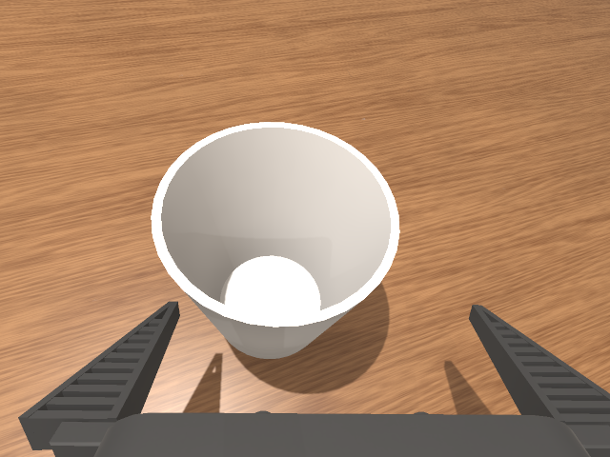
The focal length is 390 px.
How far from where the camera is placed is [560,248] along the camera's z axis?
245 millimetres

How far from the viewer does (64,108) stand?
0.262m

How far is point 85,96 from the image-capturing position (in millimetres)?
270

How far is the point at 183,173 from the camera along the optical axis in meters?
0.138

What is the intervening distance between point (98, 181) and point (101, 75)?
101 mm

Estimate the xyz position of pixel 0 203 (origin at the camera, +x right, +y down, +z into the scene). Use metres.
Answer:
(-0.172, -0.014, 0.218)

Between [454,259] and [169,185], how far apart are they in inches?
6.76

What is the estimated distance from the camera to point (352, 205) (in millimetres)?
160

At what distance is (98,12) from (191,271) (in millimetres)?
296

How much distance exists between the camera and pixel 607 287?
0.763ft

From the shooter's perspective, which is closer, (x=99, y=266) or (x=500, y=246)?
(x=99, y=266)

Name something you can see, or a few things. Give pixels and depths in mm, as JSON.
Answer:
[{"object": "cup", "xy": [274, 232], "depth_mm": 199}]

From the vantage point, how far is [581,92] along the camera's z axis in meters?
0.340

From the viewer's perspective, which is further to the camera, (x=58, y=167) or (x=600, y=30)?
(x=600, y=30)

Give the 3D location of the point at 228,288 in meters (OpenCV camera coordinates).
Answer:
(-0.040, 0.032, 0.201)

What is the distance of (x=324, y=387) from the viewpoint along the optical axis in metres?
0.184

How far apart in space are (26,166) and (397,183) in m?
0.233

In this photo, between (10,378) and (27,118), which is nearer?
(10,378)
